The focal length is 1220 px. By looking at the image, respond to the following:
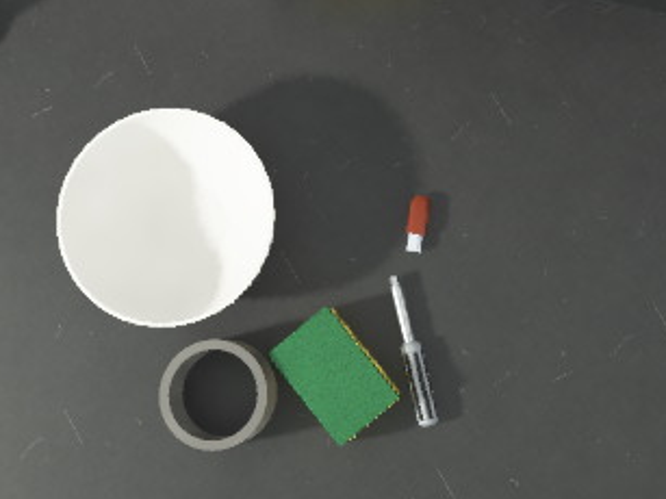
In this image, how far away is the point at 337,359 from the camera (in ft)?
3.467

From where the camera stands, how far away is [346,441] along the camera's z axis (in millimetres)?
1051

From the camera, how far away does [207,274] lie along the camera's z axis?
1.107 m

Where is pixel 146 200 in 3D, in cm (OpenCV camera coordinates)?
(-16.7, -4.5, 112.1)

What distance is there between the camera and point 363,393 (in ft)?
3.450

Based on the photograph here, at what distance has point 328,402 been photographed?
3.461 feet

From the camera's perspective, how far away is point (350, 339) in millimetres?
1056

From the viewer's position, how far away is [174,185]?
1121 mm

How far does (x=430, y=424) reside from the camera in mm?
1064

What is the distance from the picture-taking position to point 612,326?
1.065m
